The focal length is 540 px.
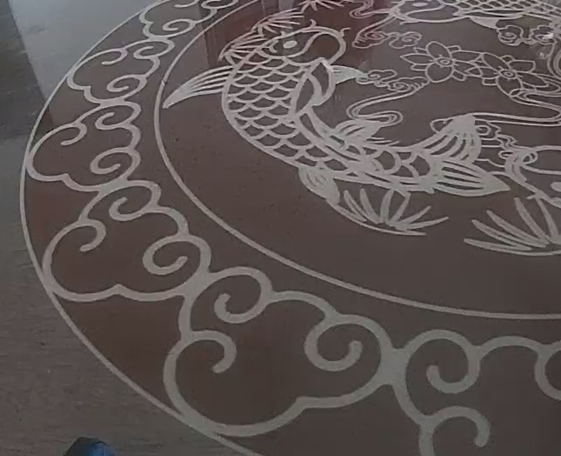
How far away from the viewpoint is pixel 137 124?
200mm

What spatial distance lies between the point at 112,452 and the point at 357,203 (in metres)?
0.099

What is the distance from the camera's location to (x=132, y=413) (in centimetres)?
12.2

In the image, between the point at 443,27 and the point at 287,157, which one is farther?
the point at 443,27

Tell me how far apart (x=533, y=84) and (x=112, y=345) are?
0.610 ft

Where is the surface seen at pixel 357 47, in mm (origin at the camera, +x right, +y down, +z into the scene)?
(32, -80, 224)

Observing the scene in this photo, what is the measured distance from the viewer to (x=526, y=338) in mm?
124

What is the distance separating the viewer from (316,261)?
0.482 feet

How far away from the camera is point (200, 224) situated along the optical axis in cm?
16.1

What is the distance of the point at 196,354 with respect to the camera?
0.430ft

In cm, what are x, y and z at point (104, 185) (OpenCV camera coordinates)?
(-6.1, -1.5, 17.8)

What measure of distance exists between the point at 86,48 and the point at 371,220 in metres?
0.185

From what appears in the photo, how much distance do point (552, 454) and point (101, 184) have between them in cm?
16.0

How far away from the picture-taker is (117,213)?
0.550ft

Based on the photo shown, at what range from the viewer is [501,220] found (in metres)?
0.151

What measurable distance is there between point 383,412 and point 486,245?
0.060m

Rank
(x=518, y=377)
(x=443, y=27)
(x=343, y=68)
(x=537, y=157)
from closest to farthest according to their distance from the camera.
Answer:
1. (x=518, y=377)
2. (x=537, y=157)
3. (x=343, y=68)
4. (x=443, y=27)

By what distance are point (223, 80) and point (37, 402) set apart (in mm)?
142

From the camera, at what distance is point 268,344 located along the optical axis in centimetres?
13.1

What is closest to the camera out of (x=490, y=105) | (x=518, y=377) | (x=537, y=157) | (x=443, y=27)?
(x=518, y=377)

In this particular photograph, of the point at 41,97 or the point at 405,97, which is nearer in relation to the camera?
the point at 405,97

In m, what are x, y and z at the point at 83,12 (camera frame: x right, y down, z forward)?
(-0.120, -0.130, 0.288)

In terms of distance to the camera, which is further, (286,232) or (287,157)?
(287,157)
